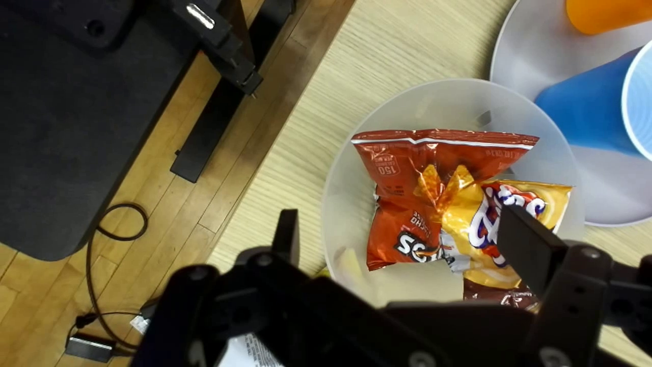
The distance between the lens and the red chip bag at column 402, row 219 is 29.5 cm.
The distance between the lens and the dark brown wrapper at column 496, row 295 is 25.2 cm.
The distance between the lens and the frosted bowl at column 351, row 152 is 27.8 cm.
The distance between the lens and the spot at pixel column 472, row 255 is 26.4 cm.
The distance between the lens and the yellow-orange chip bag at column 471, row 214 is 25.3 cm.
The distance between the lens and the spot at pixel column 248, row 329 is 11.7 cm.
